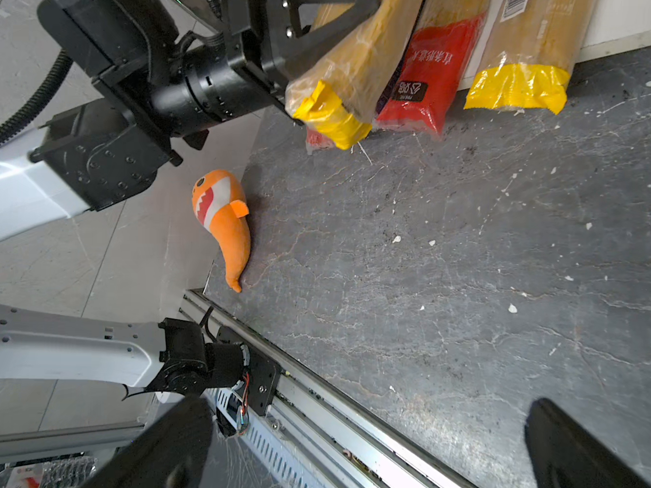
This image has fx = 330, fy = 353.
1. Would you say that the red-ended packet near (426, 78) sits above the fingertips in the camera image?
yes
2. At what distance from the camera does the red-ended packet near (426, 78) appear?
32.8 cm
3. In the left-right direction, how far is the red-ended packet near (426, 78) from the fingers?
right: 6.2 cm
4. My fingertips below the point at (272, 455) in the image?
no
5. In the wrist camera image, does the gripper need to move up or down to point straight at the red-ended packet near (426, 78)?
up
